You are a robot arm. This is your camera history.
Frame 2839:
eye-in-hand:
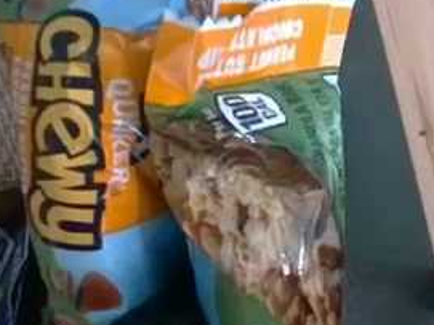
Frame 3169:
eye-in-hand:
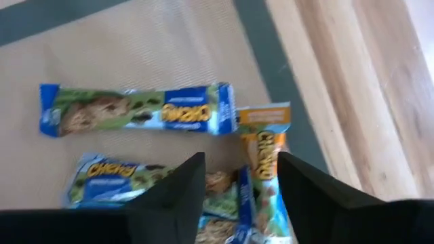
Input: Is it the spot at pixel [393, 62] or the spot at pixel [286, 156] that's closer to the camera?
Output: The spot at pixel [286, 156].
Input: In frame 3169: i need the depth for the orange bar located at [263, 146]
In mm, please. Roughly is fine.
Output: Roughly 149 mm.
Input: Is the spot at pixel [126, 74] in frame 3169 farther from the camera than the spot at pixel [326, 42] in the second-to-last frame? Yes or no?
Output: Yes.
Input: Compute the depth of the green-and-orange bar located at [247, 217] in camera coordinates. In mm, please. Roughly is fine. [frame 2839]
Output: Roughly 74 mm.
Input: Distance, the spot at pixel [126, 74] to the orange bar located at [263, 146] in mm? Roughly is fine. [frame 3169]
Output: Roughly 117 mm.
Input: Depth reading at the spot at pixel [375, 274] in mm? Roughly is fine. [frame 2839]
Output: Roughly 102 mm.
